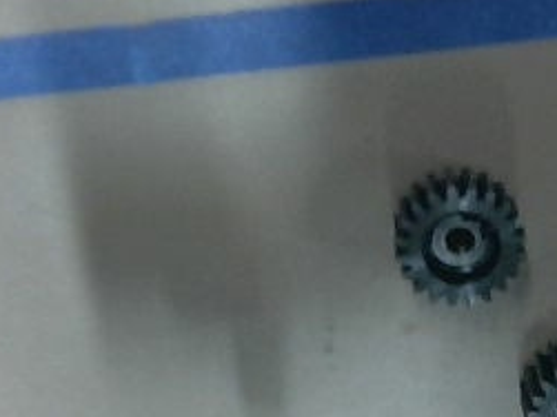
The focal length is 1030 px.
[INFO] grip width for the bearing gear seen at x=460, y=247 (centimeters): 2
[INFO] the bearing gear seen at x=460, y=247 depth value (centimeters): 17
